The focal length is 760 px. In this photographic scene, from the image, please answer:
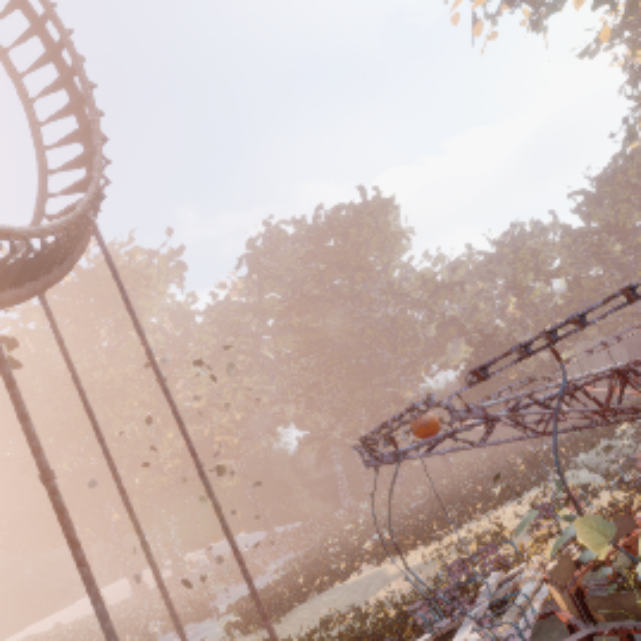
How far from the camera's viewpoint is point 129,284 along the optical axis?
73245 mm

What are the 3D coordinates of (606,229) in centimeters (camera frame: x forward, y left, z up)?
(6578, -2414, 739)

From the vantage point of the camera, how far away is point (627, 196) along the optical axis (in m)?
64.3

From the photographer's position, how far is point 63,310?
7143 centimetres

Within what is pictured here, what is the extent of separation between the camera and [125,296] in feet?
60.2

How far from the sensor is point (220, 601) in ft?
166

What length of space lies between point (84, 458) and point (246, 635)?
4105 centimetres

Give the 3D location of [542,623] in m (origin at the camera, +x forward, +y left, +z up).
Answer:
(12.88, -3.80, -5.24)

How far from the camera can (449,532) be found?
2759 cm

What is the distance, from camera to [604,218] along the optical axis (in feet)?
211

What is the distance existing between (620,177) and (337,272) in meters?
24.7

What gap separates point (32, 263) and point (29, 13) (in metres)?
10.9

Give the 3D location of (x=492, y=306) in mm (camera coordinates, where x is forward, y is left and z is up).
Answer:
(78938, -17532, 1163)

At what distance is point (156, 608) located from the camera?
164 ft

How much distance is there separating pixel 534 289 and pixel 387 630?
64.8 meters

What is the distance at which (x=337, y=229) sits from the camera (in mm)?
69459
